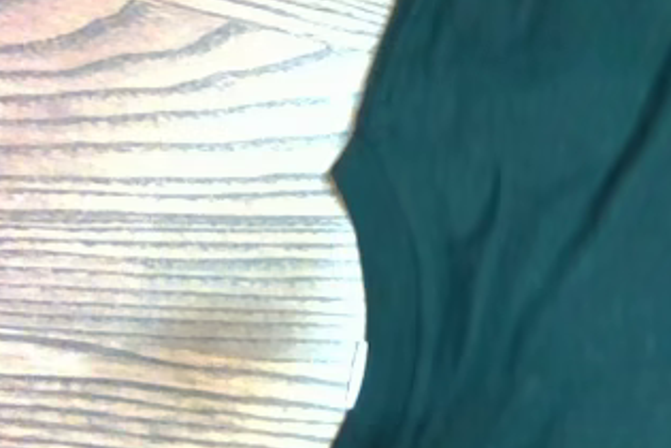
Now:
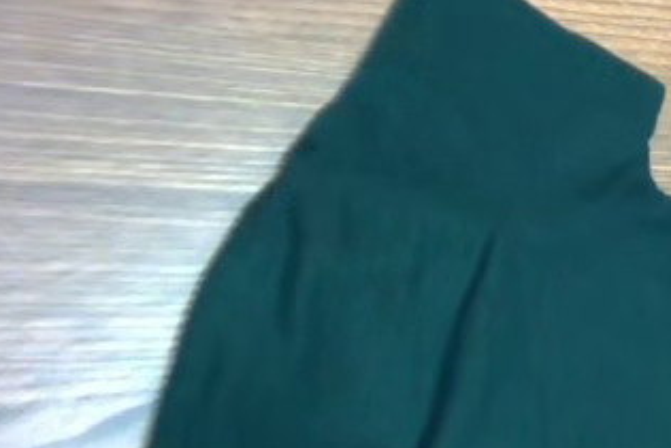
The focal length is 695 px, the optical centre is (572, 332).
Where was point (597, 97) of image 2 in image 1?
out of view
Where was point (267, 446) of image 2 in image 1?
[483, 116]
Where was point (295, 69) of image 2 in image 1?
out of view
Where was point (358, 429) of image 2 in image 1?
[572, 123]
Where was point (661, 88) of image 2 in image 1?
out of view
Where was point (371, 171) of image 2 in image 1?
out of view
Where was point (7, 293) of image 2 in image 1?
out of view
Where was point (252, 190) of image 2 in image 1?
out of view
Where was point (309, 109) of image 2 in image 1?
out of view
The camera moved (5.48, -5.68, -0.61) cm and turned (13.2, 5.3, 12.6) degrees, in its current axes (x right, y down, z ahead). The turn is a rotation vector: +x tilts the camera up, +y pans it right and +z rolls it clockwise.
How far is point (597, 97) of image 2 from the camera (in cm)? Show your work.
Same point in image 1: out of view, so can't triangulate
Depth by eye ≈ 39.7 cm
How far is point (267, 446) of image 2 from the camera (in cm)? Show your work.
Same point in image 1: (483, 116)
Lens distortion: small
With the camera's turn undone = (483, 116) rotated by (-13.2, -5.3, -12.6) degrees = (395, 310)
Shift in y = 310 − 446 = -136 px
Pixels from centre = 310 − 332 = -22 px
Depth = (focal length × move down − pixels from centre × move ahead) ÷ shift = (695 × (-5.68) − (-22) × (-0.61)) ÷ (-136) = (-3947.6 − 13.42) ÷ (-136) = -3961.02 ÷ (-136) = 29.1 cm
